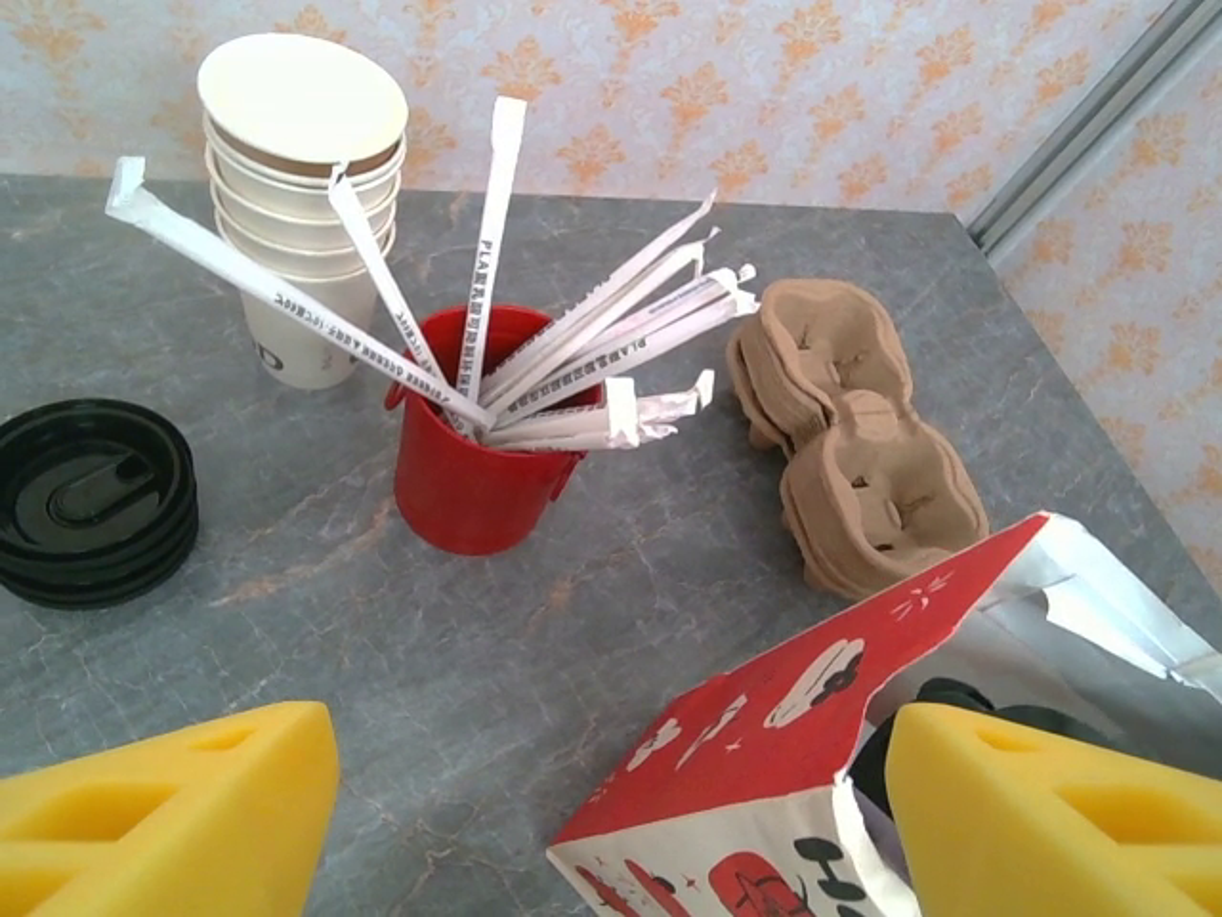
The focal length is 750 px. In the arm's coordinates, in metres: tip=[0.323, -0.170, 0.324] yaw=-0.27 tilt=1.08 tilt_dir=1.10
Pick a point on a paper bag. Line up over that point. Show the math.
Paper bag: at (732, 812)
Going straight down, the gripper lands at: (387, 898)
Gap right in the picture ≈ 0.068 m
Gap up in the picture ≈ 0.009 m
Picture right, in the arm's axes = (cos(yaw), sin(yaw)) = (cos(-0.27), sin(-0.27)) = (0.964, -0.267)
Picture up, in the arm's axes = (-sin(yaw), cos(yaw)) = (0.267, 0.964)
Move = gap right · picture right + gap up · picture up = 0.068 · (0.964, -0.267) + 0.009 · (0.267, 0.964) = (0.068, -0.009) m
Target = tip + move = (0.323, -0.170) + (0.068, -0.009) = (0.391, -0.179) m
Length of the move = √(0.068² + (-0.009)²) = 0.069 m
Lined up already (within 0.02 m)? 0.069 ≥ 0.02, so no
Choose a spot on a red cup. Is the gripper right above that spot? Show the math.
Red cup: at (472, 497)
Going straight down, the gripper lands at: (387, 898)
Gap right in the picture ≈ 0.010 m
Gap up in the picture ≈ 0.174 m
Picture right, in the arm's axes = (cos(yaw), sin(yaw)) = (cos(-0.27), sin(-0.27)) = (0.964, -0.267)
Picture up, in the arm's axes = (-sin(yaw), cos(yaw)) = (0.267, 0.964)
Move = gap right · picture right + gap up · picture up = 0.010 · (0.964, -0.267) + 0.174 · (0.267, 0.964) = (0.056, 0.165) m
Target = tip + move = (0.323, -0.170) + (0.056, 0.165) = (0.379, -0.005) m
Length of the move = √(0.056² + 0.165²) = 0.174 m
Lined up (within 0.02 m)? 0.174 ≥ 0.02, so no
